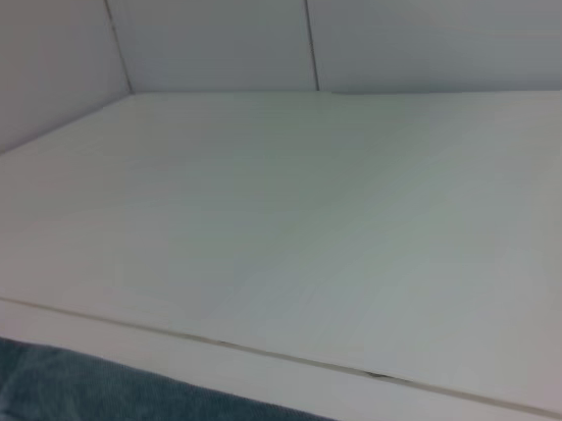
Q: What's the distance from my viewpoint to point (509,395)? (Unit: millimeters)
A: Close to 336 mm.
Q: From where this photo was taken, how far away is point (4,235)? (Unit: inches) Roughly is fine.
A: Its depth is about 25 in.
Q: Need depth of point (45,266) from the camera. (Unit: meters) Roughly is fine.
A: Roughly 0.56 m from the viewpoint.
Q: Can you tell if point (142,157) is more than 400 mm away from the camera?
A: Yep
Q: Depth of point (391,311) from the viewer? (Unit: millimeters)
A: It's roughly 419 mm from the lens.
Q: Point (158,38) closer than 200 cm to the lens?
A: Yep
